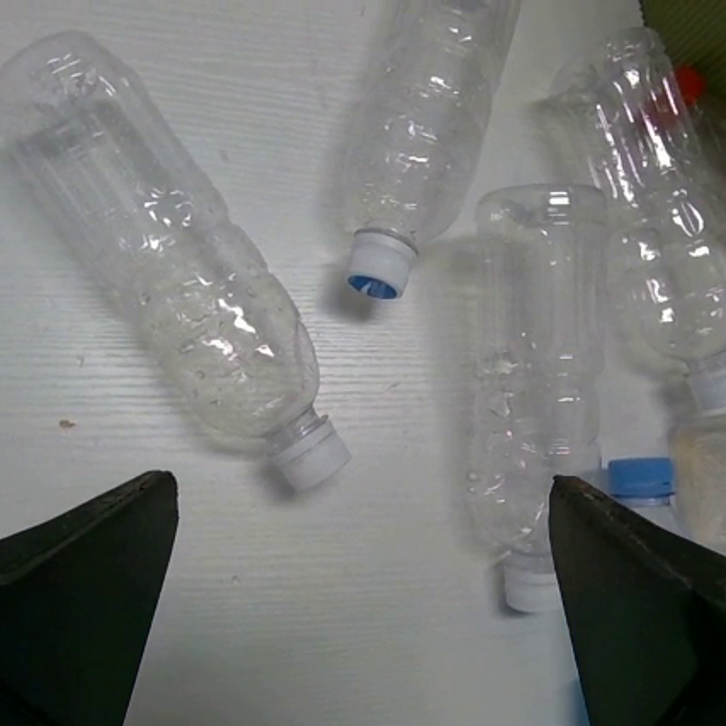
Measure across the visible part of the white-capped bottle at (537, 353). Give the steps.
Actual size ≈ 20.5 cm
Opposite edges: (530, 611), (543, 186)
Size in the image = √((543 − 530)² + (611 − 186)²) = 425 px
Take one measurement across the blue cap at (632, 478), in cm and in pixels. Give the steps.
Actual size ≈ 3.3 cm
Opposite edges: (609, 478), (674, 478)
Size in the image = 674 − 609 = 65 px
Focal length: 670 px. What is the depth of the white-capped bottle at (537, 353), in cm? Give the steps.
Distance = focal length × actual size / size in the image = 670 × 20.5 / 425 = 32.3 cm
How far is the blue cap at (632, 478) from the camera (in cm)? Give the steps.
Distance = focal length × actual size / size in the image = 670 × 3.3 / 65 = 34.0 cm
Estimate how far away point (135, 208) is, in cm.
26.5
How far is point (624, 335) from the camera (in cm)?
40.1
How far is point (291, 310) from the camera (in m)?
0.286
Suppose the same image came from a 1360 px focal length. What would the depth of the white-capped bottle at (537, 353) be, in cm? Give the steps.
Distance = focal length × actual size / size in the image = 1360 × 20.5 / 425 = 65.6 cm
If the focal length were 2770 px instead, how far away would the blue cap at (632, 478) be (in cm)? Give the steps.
Distance = focal length × actual size / size in the image = 2770 × 3.3 / 65 = 140.6 cm
